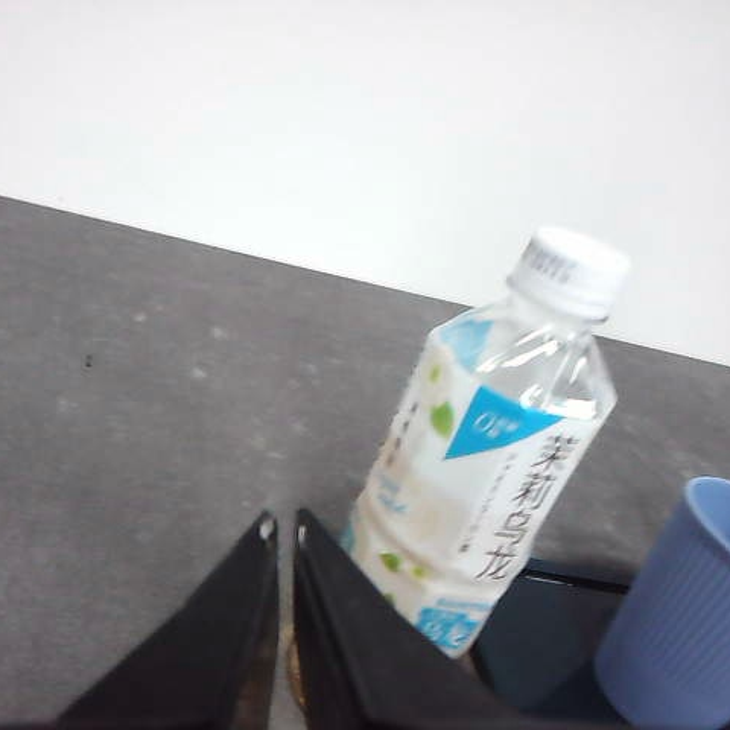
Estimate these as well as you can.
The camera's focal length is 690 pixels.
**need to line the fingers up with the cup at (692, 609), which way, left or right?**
Right.

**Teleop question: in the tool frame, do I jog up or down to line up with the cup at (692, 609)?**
Down.

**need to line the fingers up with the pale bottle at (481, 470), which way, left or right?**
Right.

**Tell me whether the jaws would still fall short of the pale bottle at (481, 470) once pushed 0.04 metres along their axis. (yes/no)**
Yes.

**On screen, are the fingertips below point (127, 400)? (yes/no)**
Yes.

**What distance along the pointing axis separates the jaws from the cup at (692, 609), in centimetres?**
Approximately 13.8 centimetres.

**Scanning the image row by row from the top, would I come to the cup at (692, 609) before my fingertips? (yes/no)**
No.

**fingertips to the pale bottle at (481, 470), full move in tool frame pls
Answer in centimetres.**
5.9 centimetres to the right, 3.5 centimetres down, 8.5 centimetres forward.

